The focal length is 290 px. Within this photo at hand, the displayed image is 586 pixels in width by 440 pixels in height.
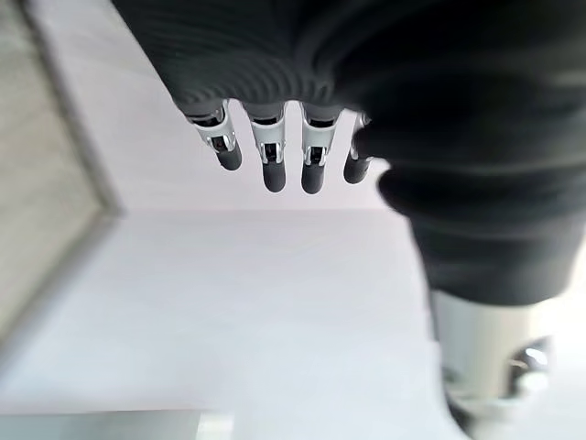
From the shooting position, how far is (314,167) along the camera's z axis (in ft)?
0.553

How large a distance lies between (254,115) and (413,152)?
8.6 cm

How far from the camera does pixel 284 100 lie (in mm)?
84

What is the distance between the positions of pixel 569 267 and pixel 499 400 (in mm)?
37

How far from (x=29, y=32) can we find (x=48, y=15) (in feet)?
0.306

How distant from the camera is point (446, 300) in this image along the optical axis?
0.069 metres

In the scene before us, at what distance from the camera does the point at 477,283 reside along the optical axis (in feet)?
0.204

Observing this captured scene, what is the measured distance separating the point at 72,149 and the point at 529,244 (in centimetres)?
141.8

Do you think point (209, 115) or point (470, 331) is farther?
point (209, 115)

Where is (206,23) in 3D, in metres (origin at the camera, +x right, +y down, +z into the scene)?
(-0.020, -0.045, 0.060)

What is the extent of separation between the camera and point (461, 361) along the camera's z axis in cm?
7.2

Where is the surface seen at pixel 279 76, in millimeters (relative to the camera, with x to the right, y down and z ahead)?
(-5, -40, 72)

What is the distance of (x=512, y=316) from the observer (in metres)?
0.061

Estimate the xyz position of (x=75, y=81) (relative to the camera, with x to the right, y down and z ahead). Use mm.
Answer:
(-755, -527, 966)

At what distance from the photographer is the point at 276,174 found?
0.184 meters

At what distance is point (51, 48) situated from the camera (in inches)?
35.54

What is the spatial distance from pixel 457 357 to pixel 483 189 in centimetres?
4.4

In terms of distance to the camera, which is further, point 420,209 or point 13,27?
point 13,27

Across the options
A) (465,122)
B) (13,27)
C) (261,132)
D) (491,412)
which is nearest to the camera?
(465,122)

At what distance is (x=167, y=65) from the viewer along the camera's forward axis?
0.075 m

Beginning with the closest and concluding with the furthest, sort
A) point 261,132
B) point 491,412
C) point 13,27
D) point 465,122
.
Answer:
point 465,122, point 491,412, point 261,132, point 13,27

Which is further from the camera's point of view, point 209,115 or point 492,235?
point 209,115

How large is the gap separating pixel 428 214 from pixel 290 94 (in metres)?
0.048
